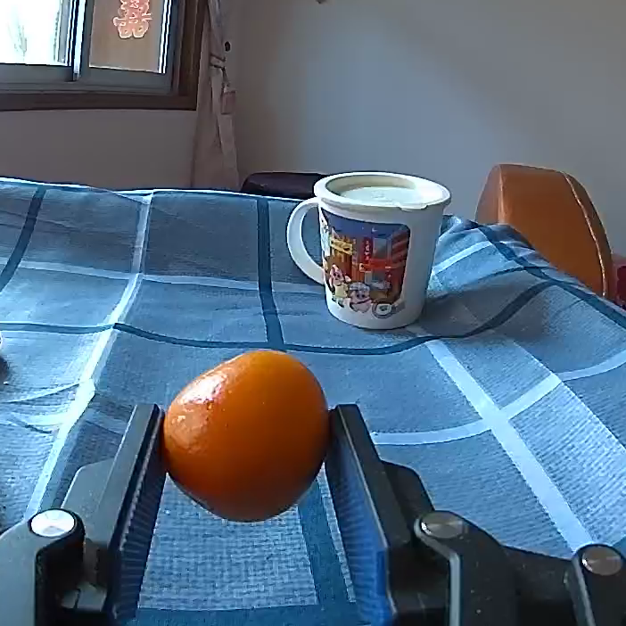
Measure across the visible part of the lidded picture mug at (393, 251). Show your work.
Physical span: about 8.1 cm
Edges: (320, 251), (435, 251)
Apparent span = 435 - 320 = 115 px
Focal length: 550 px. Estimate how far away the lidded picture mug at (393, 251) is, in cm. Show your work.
Depth = focal length * physical span / apparent span = 550 * 8.1 / 115 = 38.7 cm
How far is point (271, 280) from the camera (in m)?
0.445
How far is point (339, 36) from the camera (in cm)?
235.8
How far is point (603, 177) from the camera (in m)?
1.951
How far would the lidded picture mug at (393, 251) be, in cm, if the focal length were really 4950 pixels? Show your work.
Depth = focal length * physical span / apparent span = 4950 * 8.1 / 115 = 348.7 cm
